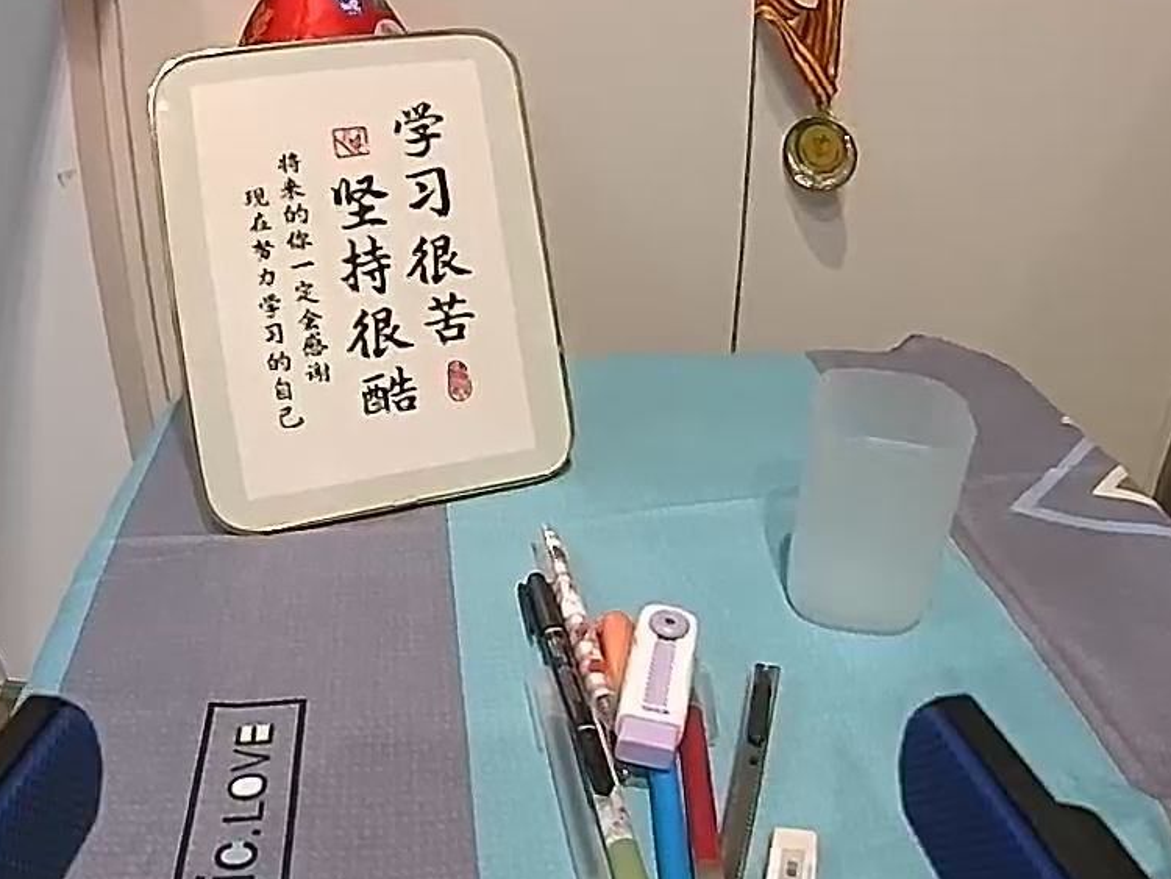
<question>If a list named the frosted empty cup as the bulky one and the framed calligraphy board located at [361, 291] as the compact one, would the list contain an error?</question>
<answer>yes</answer>
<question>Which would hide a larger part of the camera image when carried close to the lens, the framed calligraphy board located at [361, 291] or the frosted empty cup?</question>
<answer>the framed calligraphy board</answer>
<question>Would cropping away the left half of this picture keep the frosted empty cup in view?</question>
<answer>yes</answer>
